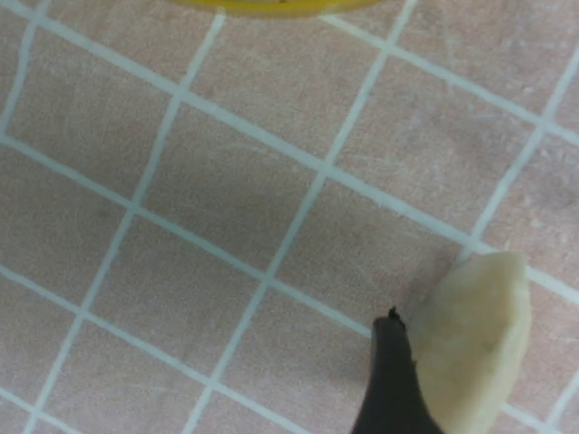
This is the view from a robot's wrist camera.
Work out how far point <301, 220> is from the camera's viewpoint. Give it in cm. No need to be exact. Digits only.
17
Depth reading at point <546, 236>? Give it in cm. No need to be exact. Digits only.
16
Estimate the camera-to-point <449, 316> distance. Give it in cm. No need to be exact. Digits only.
16
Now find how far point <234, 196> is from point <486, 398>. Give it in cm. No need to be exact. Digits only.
9
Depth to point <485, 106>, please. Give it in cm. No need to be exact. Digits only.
16
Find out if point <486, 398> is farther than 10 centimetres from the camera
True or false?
True.
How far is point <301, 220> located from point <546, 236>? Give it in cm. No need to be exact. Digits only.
7
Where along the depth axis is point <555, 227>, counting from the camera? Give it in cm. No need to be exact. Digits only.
16
